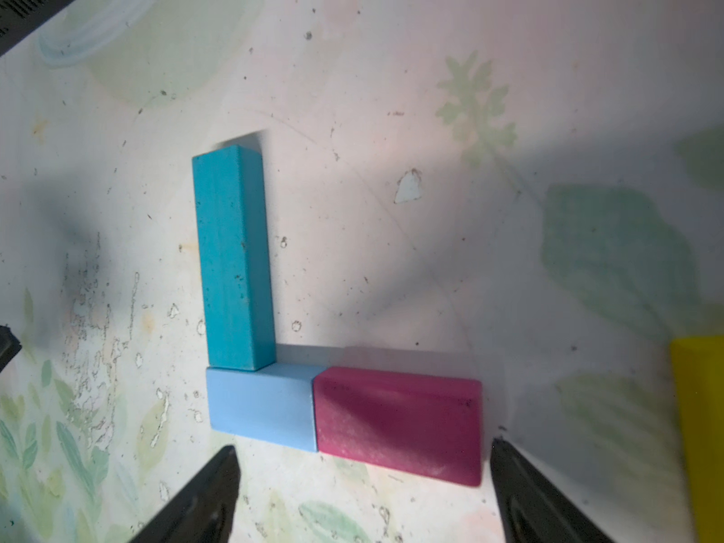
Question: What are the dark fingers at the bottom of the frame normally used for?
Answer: They're used for gripping and picking up objects.

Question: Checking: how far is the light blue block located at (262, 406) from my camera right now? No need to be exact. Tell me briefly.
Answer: Roughly 5 inches from the viewpoint.

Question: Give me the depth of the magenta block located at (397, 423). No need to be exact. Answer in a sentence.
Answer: It's roughly 4 inches from the lens.

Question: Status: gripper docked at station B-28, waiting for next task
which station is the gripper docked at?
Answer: Station B-28

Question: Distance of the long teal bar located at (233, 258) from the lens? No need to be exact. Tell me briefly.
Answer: Depth: 5 inches.

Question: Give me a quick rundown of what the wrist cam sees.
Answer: Several colored blocks sit on a worn, pale surface printed with faded leaves. A teal, a light blue and a magenta block are arranged in an L shape, and a yellow object is cut off at the right edge. Two dark gripper fingertips show at the bottom.

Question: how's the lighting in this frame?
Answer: Uneven, with soft shadows

